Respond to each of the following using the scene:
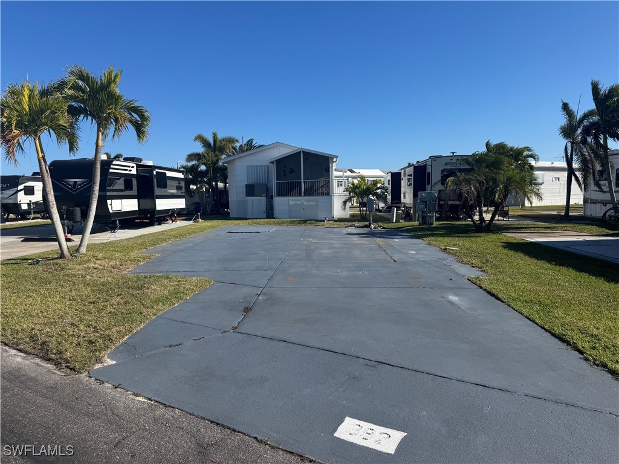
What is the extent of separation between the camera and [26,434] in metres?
3.03

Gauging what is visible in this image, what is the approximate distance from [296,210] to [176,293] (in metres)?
20.9

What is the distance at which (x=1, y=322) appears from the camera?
5527 mm

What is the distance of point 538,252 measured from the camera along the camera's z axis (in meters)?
10.8

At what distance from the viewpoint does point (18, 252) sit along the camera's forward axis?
12.1 metres

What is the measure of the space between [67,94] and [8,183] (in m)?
21.1

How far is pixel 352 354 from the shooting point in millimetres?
4332

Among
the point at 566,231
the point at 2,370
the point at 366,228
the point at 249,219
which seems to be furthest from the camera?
the point at 249,219

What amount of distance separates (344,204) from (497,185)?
1258 centimetres

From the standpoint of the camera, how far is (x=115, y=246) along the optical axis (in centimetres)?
1323

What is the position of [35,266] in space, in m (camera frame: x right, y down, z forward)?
(-6.84, 0.85, 9.51)

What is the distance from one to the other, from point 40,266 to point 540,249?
540 inches

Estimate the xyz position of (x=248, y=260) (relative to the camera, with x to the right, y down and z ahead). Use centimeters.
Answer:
(-167, 77, 1045)

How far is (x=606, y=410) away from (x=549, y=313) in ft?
8.49

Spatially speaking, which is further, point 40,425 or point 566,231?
point 566,231

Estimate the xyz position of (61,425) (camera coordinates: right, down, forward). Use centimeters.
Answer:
(-203, 159, 312)

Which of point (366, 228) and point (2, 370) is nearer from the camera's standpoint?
point (2, 370)

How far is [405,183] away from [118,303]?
76.2 ft

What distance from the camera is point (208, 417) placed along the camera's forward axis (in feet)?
10.5

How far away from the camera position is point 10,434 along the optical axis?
3.04 meters

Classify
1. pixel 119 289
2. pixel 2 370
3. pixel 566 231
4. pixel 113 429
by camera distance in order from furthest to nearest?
pixel 566 231, pixel 119 289, pixel 2 370, pixel 113 429

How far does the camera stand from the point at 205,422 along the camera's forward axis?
315 centimetres

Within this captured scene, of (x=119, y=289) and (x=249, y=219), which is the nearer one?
(x=119, y=289)
